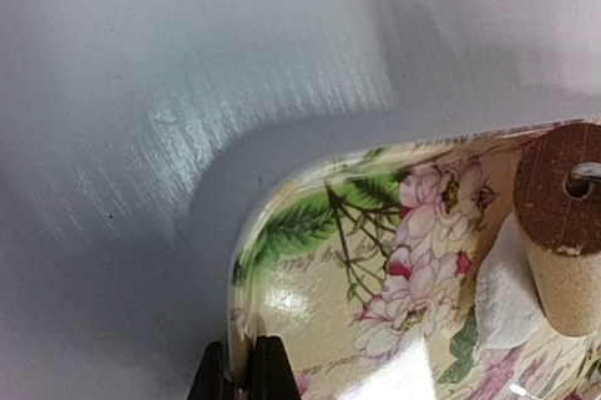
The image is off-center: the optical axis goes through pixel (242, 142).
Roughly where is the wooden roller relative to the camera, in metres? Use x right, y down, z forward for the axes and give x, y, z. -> (0.071, 0.021, 0.072)
